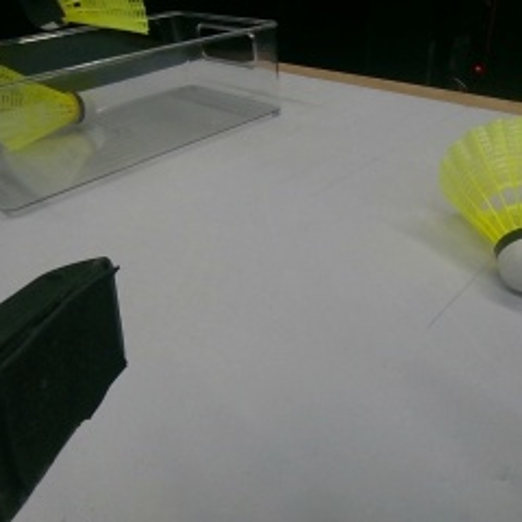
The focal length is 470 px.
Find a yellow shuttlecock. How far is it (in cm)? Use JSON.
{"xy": [33, 109], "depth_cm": 28.1}
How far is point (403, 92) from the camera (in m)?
0.488
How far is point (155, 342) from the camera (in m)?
0.203
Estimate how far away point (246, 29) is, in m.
0.371
